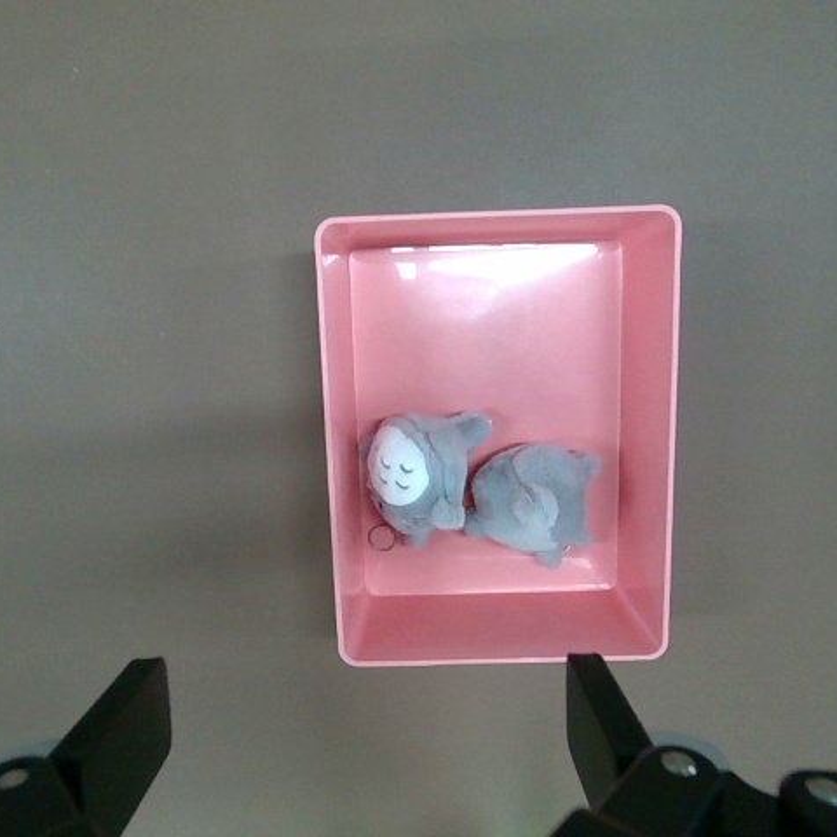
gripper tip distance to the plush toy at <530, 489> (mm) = 345
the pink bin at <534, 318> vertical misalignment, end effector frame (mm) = up: 98
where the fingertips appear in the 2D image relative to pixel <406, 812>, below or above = above
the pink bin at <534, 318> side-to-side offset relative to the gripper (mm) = right: 114
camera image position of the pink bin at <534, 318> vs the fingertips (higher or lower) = higher
